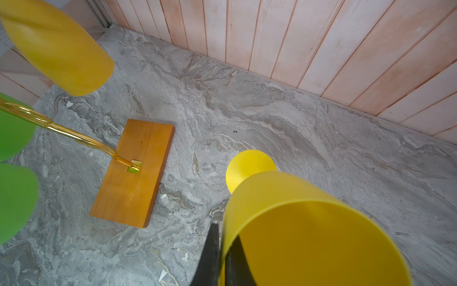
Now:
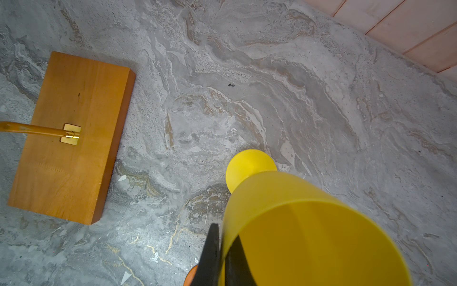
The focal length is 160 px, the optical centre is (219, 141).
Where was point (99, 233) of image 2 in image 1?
[145, 238]
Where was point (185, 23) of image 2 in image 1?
[204, 98]
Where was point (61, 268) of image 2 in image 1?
[115, 268]
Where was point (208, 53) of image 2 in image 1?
[220, 114]
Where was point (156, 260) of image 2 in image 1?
[186, 260]
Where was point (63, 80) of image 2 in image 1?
[133, 134]
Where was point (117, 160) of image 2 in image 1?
[160, 184]
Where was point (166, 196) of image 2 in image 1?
[194, 208]
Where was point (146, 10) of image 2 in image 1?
[181, 93]
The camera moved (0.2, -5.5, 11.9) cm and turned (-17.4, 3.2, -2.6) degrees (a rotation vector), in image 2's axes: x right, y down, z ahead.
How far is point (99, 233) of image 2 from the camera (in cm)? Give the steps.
In image 1: (145, 238)
Lens distortion: small, but non-square pixels can throw off triangulation
Depth ≈ 23.8 cm
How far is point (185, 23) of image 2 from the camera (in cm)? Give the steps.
In image 1: (204, 98)
Lens distortion: small, but non-square pixels can throw off triangulation
Depth ≈ 26.5 cm
